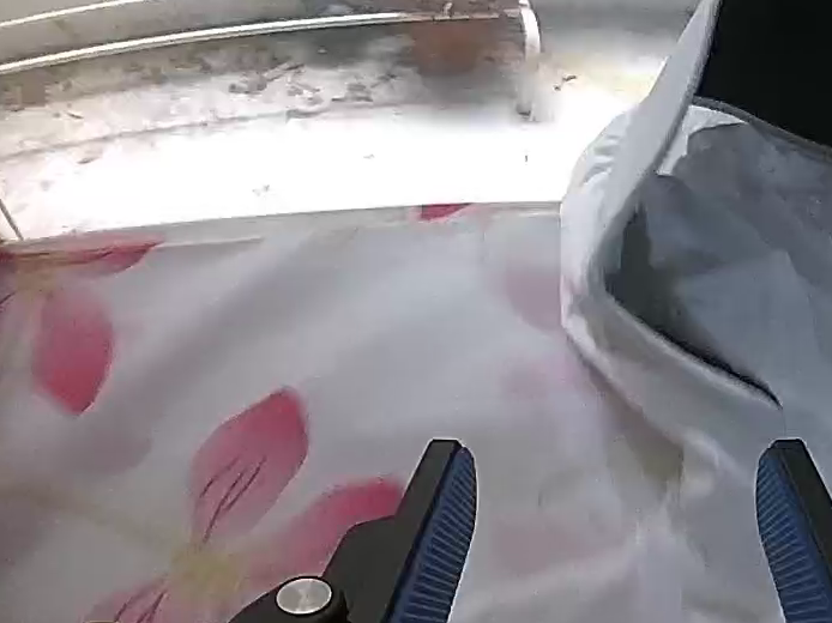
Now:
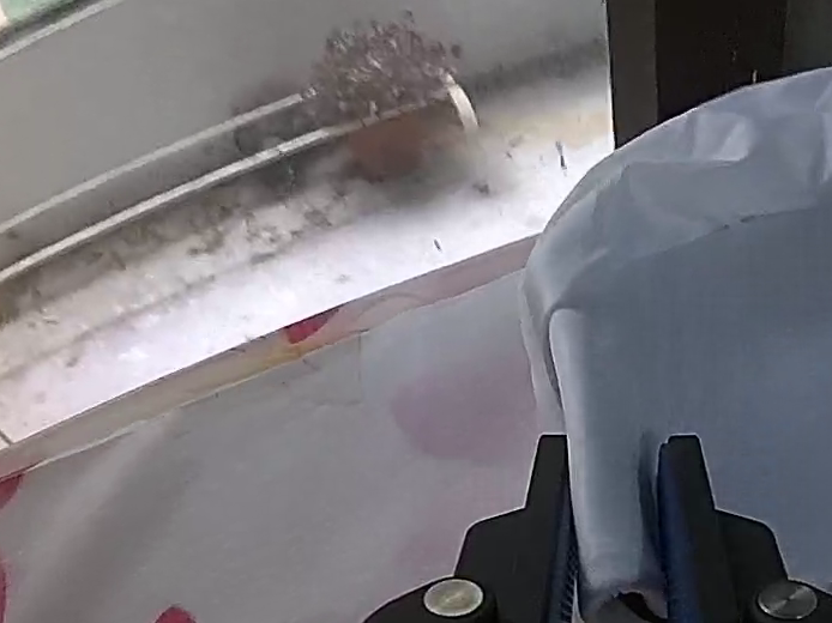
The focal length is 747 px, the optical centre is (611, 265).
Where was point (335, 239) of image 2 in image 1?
[372, 116]
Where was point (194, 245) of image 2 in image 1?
[236, 83]
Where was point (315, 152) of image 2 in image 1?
[378, 31]
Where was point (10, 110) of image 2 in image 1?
out of view
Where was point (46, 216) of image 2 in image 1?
[100, 15]
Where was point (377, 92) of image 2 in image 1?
out of view
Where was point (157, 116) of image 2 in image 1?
out of view
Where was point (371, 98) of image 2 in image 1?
out of view
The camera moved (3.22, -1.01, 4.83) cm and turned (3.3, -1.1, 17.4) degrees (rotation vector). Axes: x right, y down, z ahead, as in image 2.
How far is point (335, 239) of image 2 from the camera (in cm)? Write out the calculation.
Same point in image 1: (372, 116)
Lens distortion: too large to triangulate
Depth ≈ 133.5 cm
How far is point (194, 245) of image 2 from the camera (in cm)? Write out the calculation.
Same point in image 1: (236, 83)
Lens distortion: too large to triangulate
Depth ≈ 133.8 cm
